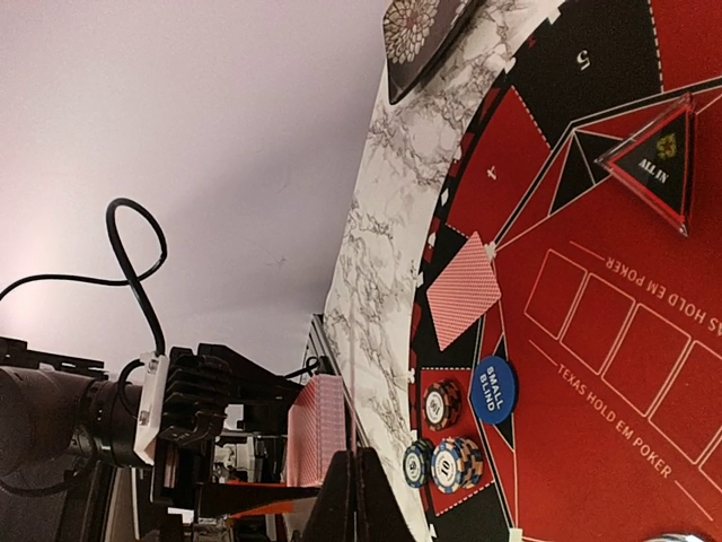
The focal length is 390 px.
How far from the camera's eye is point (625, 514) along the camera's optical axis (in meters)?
0.135

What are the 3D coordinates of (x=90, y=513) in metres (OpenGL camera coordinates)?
(-2.861, -2.684, -3.010)

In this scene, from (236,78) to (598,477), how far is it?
2.119 feet

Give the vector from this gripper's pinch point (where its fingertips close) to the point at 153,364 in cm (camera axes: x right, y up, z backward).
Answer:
(-9.2, 0.7, -6.7)

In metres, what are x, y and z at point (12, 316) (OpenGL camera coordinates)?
(-0.721, -0.103, -0.606)

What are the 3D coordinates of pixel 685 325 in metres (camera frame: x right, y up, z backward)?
(0.152, -0.026, -0.131)

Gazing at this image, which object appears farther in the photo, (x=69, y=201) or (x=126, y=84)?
(x=69, y=201)

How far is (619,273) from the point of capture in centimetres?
17.1

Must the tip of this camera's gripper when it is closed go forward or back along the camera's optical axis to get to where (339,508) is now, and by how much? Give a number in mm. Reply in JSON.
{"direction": "back", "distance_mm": 27}

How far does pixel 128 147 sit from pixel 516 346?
61.8 cm

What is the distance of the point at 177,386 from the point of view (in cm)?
14.3

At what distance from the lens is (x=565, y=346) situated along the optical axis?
20.2cm

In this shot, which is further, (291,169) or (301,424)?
(291,169)

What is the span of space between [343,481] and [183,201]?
2.050ft

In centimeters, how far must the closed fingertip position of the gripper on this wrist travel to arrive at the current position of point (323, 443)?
11.0

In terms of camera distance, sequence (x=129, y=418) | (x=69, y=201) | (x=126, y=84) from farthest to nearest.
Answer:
(x=69, y=201), (x=126, y=84), (x=129, y=418)

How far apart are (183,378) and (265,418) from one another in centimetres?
39.0

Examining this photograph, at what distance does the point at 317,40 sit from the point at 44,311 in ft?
2.403

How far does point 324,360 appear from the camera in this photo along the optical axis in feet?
2.099

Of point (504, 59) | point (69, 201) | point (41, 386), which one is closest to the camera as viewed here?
point (41, 386)

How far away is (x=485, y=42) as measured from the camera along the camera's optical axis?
30.4 centimetres

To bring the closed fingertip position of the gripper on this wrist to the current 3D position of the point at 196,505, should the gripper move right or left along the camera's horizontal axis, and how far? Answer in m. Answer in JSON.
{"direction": "left", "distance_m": 0.088}

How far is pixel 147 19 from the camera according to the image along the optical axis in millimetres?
472

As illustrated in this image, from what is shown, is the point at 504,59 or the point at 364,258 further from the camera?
the point at 364,258

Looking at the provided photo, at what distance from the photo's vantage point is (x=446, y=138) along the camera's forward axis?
362 mm

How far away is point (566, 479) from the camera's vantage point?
178 millimetres

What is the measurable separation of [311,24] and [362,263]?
391 millimetres
